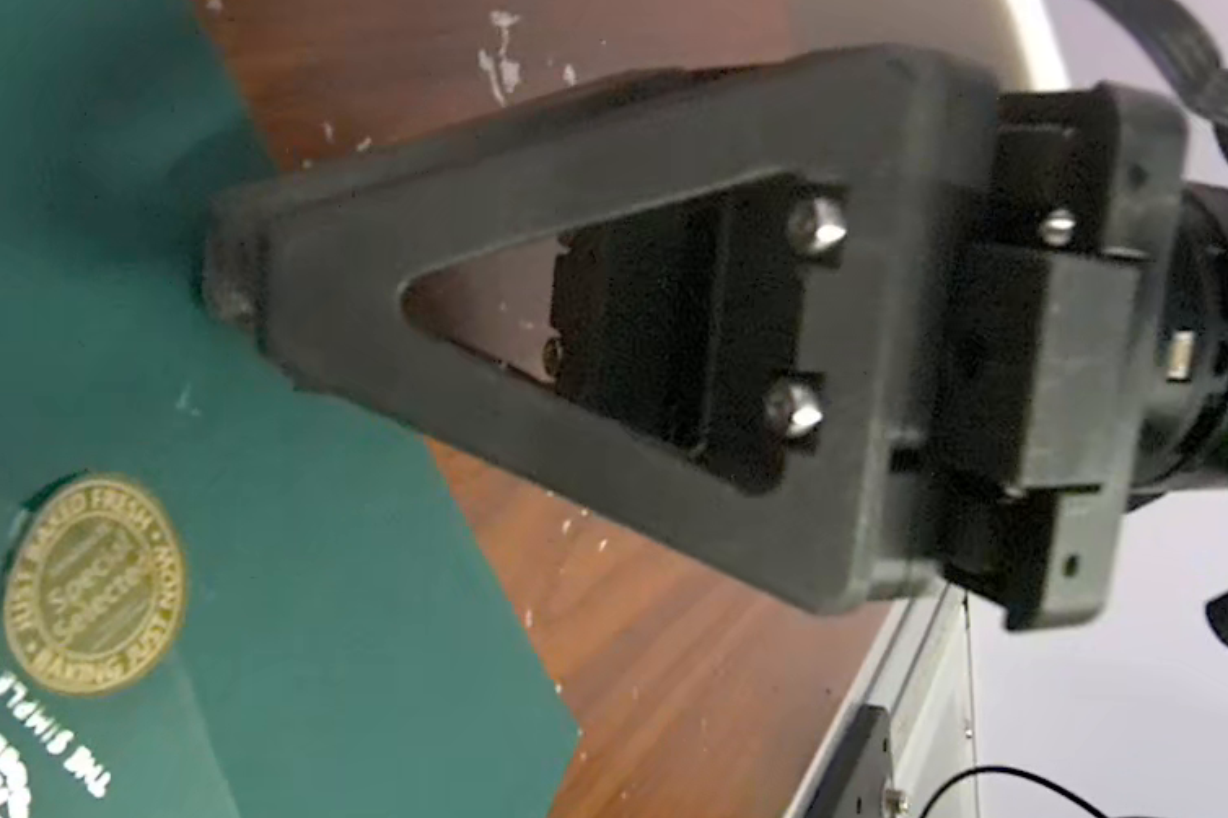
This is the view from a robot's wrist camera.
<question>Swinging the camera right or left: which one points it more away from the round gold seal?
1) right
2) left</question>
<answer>1)</answer>
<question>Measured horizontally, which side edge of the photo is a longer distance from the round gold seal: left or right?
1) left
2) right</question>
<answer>2)</answer>
